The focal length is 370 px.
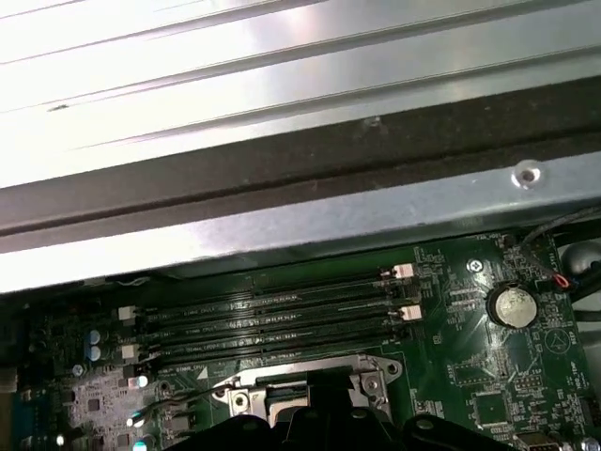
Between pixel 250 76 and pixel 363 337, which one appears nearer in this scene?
pixel 363 337

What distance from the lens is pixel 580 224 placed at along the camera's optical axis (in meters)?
0.208

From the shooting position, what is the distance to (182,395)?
0.204 m

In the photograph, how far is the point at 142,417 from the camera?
198 millimetres

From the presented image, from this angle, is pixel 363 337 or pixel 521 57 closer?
pixel 363 337

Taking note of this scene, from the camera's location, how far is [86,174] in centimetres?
6.3

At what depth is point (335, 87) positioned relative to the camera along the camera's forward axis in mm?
245

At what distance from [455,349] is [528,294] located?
0.046 meters

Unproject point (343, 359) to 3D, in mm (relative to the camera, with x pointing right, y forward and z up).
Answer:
(23, 196, -68)

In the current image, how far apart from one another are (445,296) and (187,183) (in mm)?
171

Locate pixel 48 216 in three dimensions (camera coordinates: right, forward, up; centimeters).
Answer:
(-4.3, 6.3, 0.2)

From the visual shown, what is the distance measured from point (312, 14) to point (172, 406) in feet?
0.856

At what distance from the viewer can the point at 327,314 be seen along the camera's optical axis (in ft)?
0.659

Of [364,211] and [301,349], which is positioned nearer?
[364,211]

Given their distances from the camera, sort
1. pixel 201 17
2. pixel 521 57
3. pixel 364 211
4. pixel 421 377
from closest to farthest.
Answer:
pixel 364 211 → pixel 421 377 → pixel 521 57 → pixel 201 17

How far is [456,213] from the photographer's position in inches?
2.28

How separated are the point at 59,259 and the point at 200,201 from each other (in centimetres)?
2.7

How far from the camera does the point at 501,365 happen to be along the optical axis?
0.620ft

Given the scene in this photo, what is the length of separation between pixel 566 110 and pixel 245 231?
0.053 meters

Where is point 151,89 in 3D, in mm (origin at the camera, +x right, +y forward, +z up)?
(-104, 261, 100)

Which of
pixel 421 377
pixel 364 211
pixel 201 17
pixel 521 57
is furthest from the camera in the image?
pixel 201 17

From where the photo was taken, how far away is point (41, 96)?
0.885ft

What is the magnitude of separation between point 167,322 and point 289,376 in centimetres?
7.5
